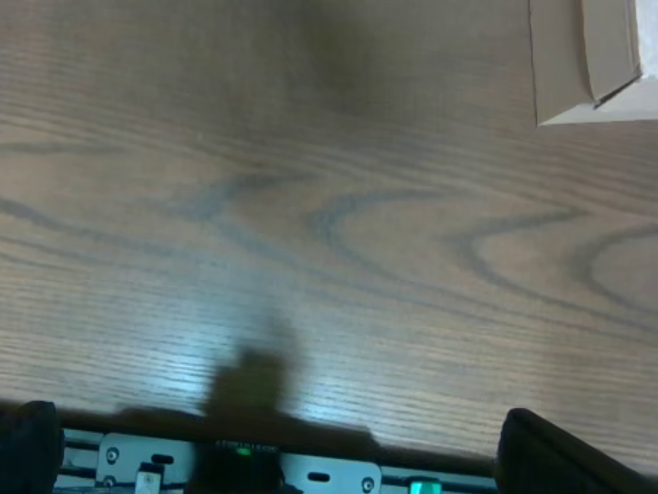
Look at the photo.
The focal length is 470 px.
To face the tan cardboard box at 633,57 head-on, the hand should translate 8.0 inches right and 2.4 inches up.
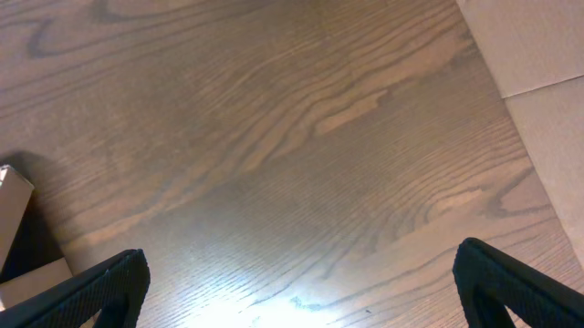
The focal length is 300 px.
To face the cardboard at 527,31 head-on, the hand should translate 11.6 inches right and 2.7 inches up.
